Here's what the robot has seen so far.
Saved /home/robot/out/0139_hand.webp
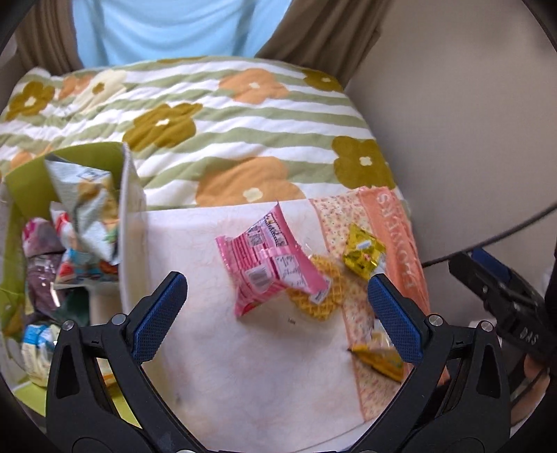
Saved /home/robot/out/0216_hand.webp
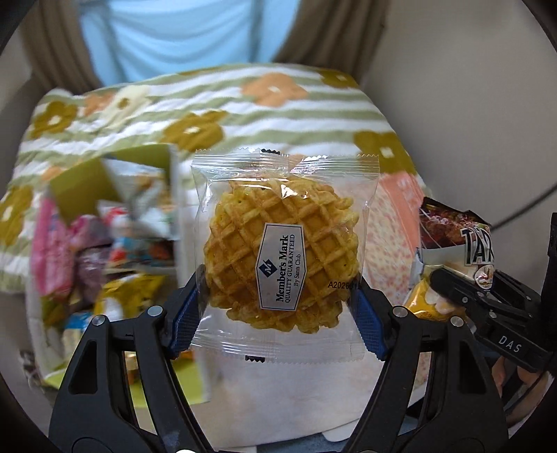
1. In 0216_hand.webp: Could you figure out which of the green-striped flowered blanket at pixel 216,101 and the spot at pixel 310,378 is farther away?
Probably the green-striped flowered blanket at pixel 216,101.
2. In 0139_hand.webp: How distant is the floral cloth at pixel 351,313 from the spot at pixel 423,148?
I get 78.8 cm.
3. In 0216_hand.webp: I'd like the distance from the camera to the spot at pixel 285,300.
10.0 cm from the camera.
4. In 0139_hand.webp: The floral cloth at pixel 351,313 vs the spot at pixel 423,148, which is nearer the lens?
The floral cloth at pixel 351,313 is in front.
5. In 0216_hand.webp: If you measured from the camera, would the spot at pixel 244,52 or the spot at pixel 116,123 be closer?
The spot at pixel 116,123.
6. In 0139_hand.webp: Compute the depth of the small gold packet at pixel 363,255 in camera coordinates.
Close to 31.1 cm.
